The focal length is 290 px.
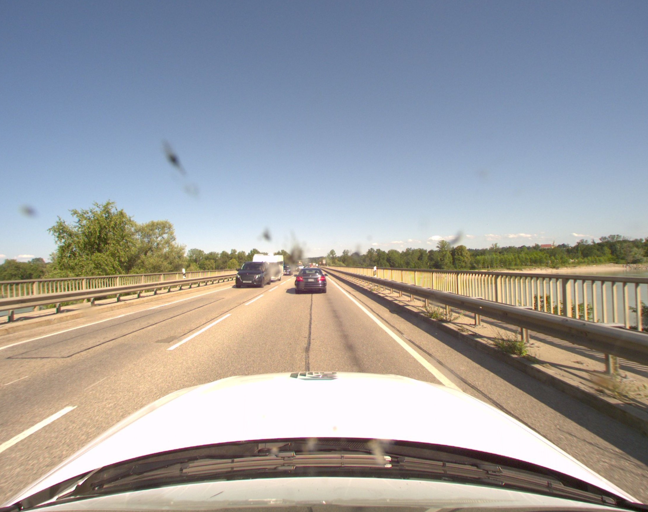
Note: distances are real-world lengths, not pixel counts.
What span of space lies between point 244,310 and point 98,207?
45.2ft

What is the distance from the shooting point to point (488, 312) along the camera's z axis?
16.8ft

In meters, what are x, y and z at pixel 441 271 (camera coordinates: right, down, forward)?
(4.13, 0.57, 10.33)

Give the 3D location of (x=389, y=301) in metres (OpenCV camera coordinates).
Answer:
(2.40, 1.68, 10.71)

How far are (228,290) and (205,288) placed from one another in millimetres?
2153

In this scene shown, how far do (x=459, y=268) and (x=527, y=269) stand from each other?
9.01 ft

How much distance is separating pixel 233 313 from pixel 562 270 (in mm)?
8121

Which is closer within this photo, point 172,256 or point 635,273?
point 635,273

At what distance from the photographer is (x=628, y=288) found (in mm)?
4377

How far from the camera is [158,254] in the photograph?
20.4 metres

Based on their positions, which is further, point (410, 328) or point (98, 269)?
point (98, 269)

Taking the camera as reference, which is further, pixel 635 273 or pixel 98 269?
pixel 98 269

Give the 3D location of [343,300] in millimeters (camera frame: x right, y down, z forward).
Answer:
(746, 1759, 11506)

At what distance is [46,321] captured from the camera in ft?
23.7

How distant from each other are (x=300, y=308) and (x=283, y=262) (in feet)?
73.7

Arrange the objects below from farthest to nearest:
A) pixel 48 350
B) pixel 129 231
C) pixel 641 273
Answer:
pixel 129 231, pixel 48 350, pixel 641 273

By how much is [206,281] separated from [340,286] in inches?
385

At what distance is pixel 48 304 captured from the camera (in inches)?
297

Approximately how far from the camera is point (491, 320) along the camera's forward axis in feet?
20.5

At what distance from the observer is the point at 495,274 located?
7.27 metres

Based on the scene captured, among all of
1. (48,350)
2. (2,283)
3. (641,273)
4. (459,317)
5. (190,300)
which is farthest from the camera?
(190,300)

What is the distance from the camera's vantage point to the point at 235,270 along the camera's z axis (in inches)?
1259

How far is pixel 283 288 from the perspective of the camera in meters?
17.8
